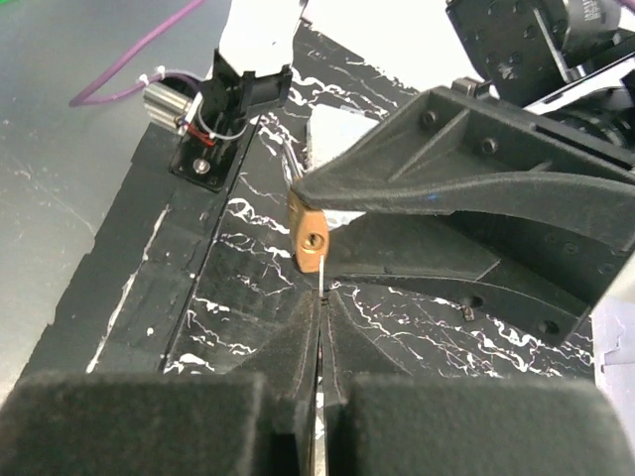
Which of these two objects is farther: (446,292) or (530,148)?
(446,292)

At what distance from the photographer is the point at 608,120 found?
19.7 cm

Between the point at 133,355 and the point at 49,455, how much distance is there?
1.547 feet

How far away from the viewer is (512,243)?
0.184 m

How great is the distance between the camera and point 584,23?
206 mm

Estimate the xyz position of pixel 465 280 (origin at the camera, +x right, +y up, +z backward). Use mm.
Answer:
(62, -18, -178)

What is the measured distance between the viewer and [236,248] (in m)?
0.543

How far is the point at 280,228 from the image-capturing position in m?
0.578

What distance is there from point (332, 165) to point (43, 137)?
0.459m

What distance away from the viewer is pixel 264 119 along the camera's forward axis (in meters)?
0.627

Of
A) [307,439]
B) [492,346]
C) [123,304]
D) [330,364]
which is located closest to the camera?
[307,439]

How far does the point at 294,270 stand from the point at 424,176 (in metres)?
0.414

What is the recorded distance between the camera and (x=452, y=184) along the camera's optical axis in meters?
0.151

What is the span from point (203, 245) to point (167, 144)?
14.0cm

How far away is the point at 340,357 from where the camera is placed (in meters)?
0.085

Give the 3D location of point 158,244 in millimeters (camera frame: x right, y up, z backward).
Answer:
(-185, -8, -504)

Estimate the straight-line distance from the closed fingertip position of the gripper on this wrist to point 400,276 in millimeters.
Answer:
49

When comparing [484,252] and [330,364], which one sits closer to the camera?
[330,364]

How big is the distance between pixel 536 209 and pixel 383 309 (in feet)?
1.536

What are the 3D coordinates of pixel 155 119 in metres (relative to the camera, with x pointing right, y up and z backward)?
(-0.207, 0.151, -0.553)

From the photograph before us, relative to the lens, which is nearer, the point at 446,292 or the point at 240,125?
the point at 446,292

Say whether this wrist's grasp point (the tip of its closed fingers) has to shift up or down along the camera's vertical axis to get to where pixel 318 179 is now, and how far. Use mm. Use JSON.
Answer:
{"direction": "up", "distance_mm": 41}

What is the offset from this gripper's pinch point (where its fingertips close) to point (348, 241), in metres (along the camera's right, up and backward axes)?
(0.018, 0.018, -0.037)

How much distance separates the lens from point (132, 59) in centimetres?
56.9

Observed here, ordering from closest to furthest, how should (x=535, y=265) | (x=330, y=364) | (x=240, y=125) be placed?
(x=330, y=364), (x=535, y=265), (x=240, y=125)

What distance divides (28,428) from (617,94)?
26.8 cm

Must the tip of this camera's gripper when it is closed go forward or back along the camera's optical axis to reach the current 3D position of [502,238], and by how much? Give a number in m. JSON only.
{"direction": "forward", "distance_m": 0.038}
